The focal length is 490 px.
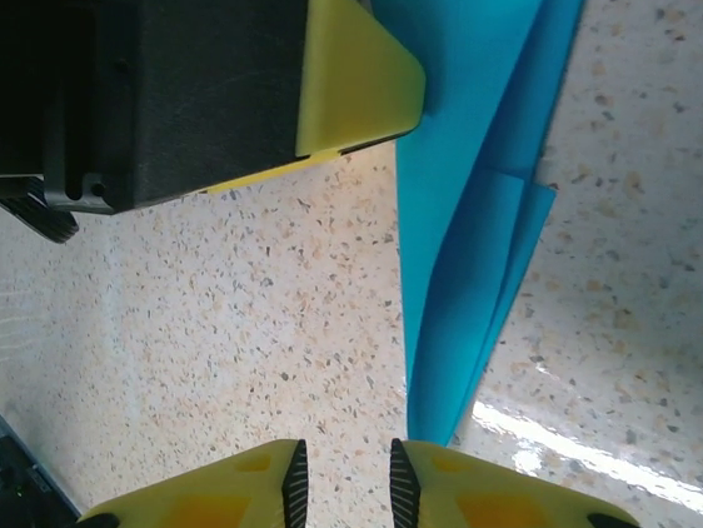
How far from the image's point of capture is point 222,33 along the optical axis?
94mm

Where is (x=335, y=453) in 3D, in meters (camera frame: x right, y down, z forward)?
(-0.006, 0.068, 0.173)

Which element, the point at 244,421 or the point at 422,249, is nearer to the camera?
the point at 422,249

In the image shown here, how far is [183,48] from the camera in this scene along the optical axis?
0.094 meters

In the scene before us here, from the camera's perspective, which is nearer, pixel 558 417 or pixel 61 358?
pixel 558 417

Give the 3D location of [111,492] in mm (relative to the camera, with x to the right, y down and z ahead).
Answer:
(-160, 152, 315)

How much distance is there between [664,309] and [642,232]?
1.7cm

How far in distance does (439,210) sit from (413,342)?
39 mm

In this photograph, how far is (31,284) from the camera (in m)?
0.370

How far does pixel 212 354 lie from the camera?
218 millimetres

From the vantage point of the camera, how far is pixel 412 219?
0.139 meters

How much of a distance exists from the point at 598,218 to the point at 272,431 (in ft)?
0.475

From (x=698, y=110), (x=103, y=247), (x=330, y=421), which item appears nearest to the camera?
(x=698, y=110)

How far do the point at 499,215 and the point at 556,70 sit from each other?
3.5 centimetres

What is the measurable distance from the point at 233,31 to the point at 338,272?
86 millimetres

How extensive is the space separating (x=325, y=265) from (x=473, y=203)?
59 mm

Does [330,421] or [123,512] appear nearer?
[123,512]

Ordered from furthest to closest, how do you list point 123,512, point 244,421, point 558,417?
point 244,421 → point 558,417 → point 123,512

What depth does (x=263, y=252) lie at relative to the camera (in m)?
0.187

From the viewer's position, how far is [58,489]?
1.281 ft

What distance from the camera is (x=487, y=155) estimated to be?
12.3 centimetres

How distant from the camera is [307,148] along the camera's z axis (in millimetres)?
99

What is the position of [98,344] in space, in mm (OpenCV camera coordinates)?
(-159, 51, 300)
